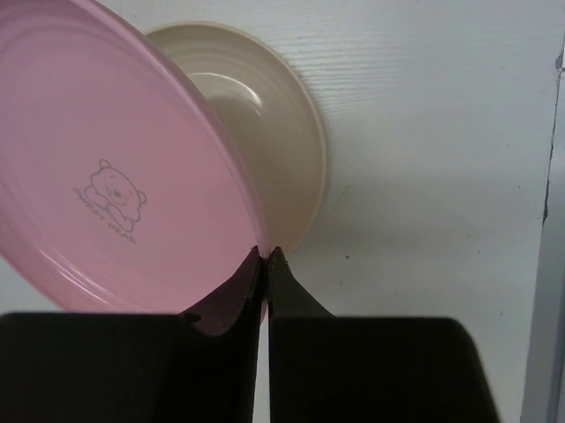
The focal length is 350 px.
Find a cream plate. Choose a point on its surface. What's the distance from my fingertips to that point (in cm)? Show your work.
Where the fingertips would meet: at (268, 255), depth ≈ 14.9 cm
Cream plate: at (256, 115), depth ≈ 27.1 cm
Forward = object depth - fingertip depth = 27.1 - 14.9 = 12.2 cm
Right of the fingertips ≈ -1.4 cm
Down from the fingertips ≈ -9.7 cm
Distance = √(forward² + right² + down²) = √(12.2² + (-1.4)² + (-9.7)²) = 15.6 cm
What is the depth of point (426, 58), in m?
0.24
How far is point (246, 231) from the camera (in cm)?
15.4
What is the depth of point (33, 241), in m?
0.21
